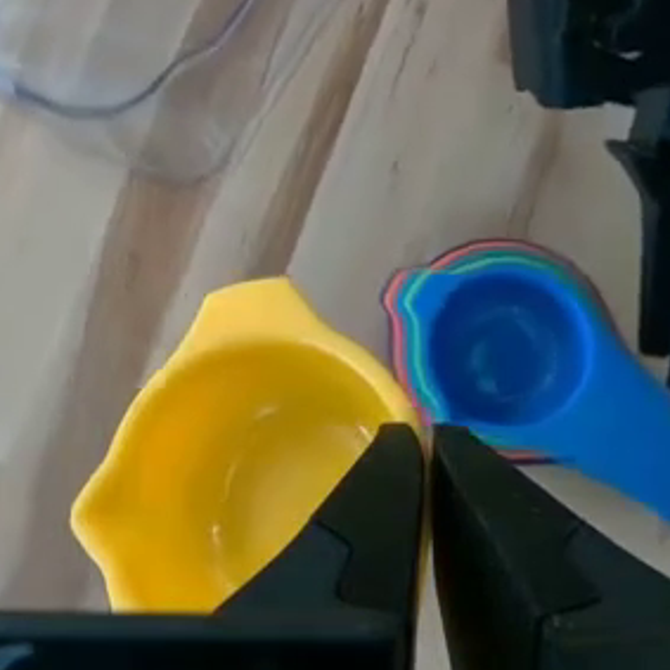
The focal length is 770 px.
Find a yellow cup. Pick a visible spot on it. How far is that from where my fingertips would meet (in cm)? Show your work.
Where the fingertips would meet: at (431, 462), depth ~ 11.0 cm
Yellow cup: at (247, 429), depth ~ 12.9 cm
Ahead = object depth - fingertip depth = 12.9 - 11.0 = 1.9 cm
Right of the fingertips ~ -2.9 cm
Down from the fingertips ~ -0.2 cm
Distance = sqrt(ahead**2 + right**2 + down**2) = sqrt(1.9**2 + (-2.9)**2 + (-0.2)**2) = 3.5 cm
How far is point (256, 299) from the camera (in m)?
0.12
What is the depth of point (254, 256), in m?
0.35
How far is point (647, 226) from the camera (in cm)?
26.9
